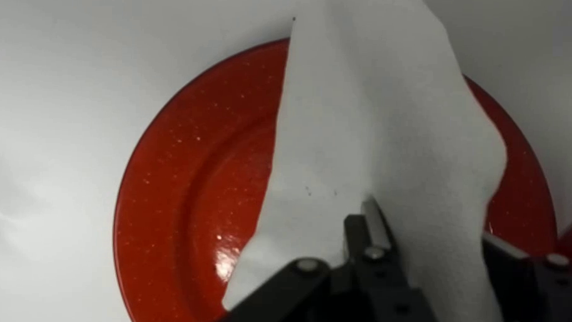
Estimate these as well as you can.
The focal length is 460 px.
**Question:** Using depth, how far is the spot at pixel (x=133, y=68) from the spot at pixel (x=211, y=36)? (Unit: mm)
**Answer:** ~53 mm

**Question:** Checking: how far is the spot at pixel (x=133, y=68) from my camera right now? (Unit: mm)
**Answer:** ~292 mm

**Question:** Which one's nearer, the spot at pixel (x=44, y=288) or the spot at pixel (x=558, y=115)?
**Answer:** The spot at pixel (x=558, y=115)

**Question:** Which one is less deep in the scene, the spot at pixel (x=29, y=254) or the spot at pixel (x=211, y=36)?
**Answer:** The spot at pixel (x=211, y=36)

**Question:** How far does the camera sit from the spot at pixel (x=101, y=0)? (Unit: mm)
**Answer:** ~285 mm

**Question:** How far apart are the spot at pixel (x=558, y=115) and the spot at pixel (x=29, y=254) in real space, point to point? (Unit: mm)
**Answer:** ~361 mm

**Question:** Could you estimate how far the spot at pixel (x=135, y=87) is from the camera? (Unit: mm)
**Answer:** ~295 mm

